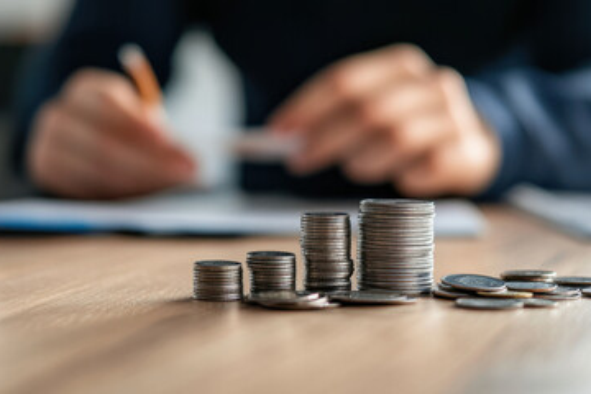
Query: The silver coin at (371, 297) — how long is it?
(A) 1.5 cm (B) 3.0 cm
Result: B
